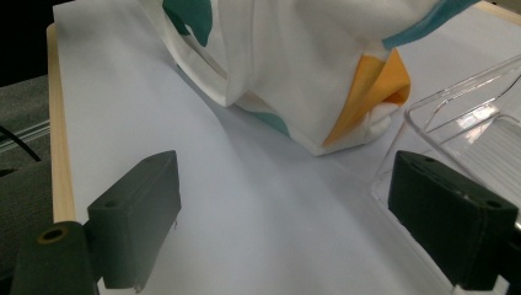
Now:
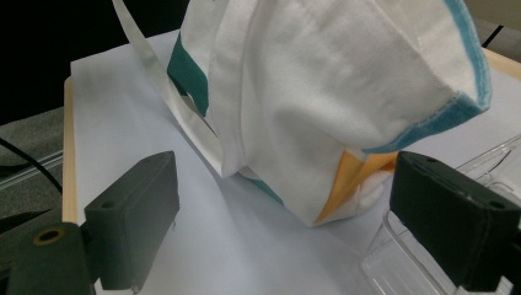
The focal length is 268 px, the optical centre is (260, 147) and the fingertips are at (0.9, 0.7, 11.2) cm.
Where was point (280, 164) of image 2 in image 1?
[293, 72]
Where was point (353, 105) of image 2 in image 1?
out of view
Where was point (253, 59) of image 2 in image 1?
out of view
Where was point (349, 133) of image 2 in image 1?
[378, 13]
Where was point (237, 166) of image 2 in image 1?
[244, 87]
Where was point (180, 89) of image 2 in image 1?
[176, 23]
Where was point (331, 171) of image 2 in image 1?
[347, 76]
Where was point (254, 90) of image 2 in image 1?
out of view
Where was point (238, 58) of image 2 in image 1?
out of view
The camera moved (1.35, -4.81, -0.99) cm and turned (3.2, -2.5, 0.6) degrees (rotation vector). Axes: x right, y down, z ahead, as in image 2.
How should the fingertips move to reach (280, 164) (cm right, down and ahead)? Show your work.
In image 1: (293, 72)
Lens distortion: small
Corrected for the turn = (293, 72) rotated by (-3.2, 2.5, -0.6) degrees = (304, 87)
Shift in y = 87 − 164 = -77 px
Pixels from centre = 87 − 147 = -60 px
Depth = (focal length × move down − pixels from centre × move ahead) / shift = (268 × (-4.81) − (-60) × (-0.99)) / (-77) = (-1289.08 − 59.4) / (-77) = -1348.48 / (-77) = 17.5 cm
Right of the camera = (x − centre x) × depth / focal length = (280 − 260) × 17.5 / 268 = 1.3 cm
Down from the camera = (y − centre y) × depth / focal length = (164 − 147) × 17.5 / 268 = 1.1 cm
Offset = (right, down, depth) − fingertips = (1.3, 1.1, 17.5) − (0.9, 0.7, 11.2) = (0.4, 0.4, 6.3) cm
If I closed now, would that point be between the fingertips? no
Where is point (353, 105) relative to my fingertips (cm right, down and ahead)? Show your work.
In image 1: out of view, so can't triangulate
Estimated depth ≈ 12.8 cm
Right of the camera = (x − centre x) × depth / focal length = (353 − 260) × 12.8 / 268 = 4.4 cm
Down from the camera = (y − centre y) × depth / focal length = (105 − 147) × 12.8 / 268 = -2.0 cm
Offset = (right, down, depth) − fingertips = (4.4, -2.0, 12.8) − (0.9, 0.7, 11.2) = (3.5, -2.7, 1.6) cm
If I closed now, would that point be between the fingertips? no
